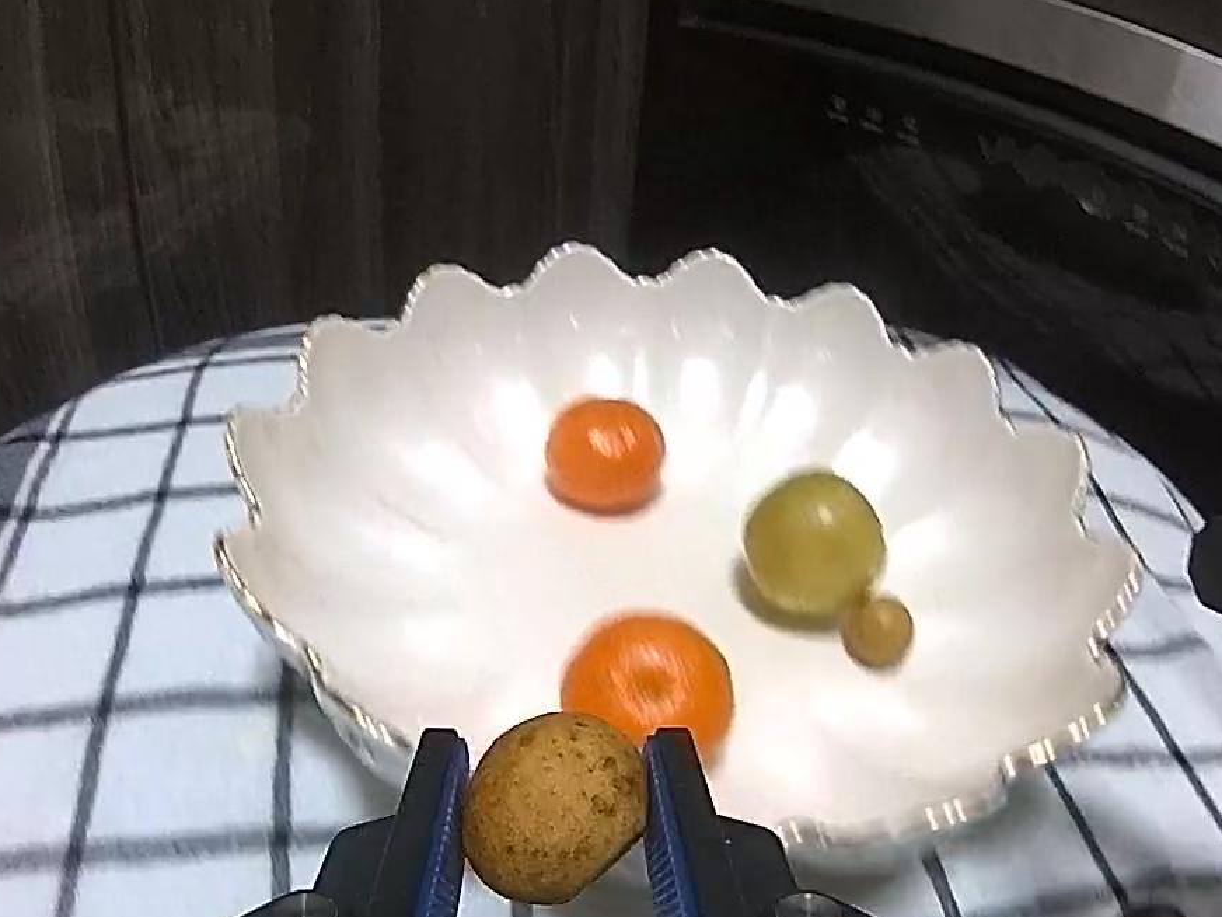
**Question:** Between the speckled yellow fruit located at column 559, row 798 and the green fruit located at column 816, row 533, which is nearer the lens? Format: JSON
**Answer:** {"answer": "speckled yellow fruit"}

**Question:** Tell me if the green fruit located at column 816, row 533 would slide into a 10 centimeters opening without touching the sides. Format: JSON
**Answer:** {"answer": true}

